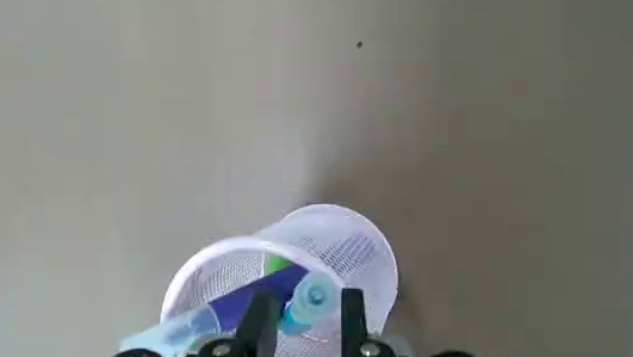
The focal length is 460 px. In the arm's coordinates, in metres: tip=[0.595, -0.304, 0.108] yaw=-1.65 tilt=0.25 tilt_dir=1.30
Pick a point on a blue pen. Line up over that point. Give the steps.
Blue pen: pixel (304, 299)
Going straight down, the gripper lands at: (322, 295)
Error right in the picture ≈ -0.007 m
Error up in the picture ≈ -0.002 m
Picture right, in the arm's axes = (cos(yaw), sin(yaw)) = (cos(-1.65), sin(-1.65)) = (-0.079, -0.997)
Picture up, in the arm's axes = (-sin(yaw), cos(yaw)) = (0.997, -0.079)
Move = error right × picture right + error up × picture up = -0.007 × (-0.079, -0.997) + (-0.002) × (0.997, -0.079) = (-0.001, 0.007) m
Target = tip + move = (0.595, -0.304) + (-0.001, 0.007) = (0.594, -0.297) m
Length of the move = √((-0.001)² + 0.007²) = 0.007 m
Lined up before the move (within 0.02 m)? 0.007 < 0.02, so yes
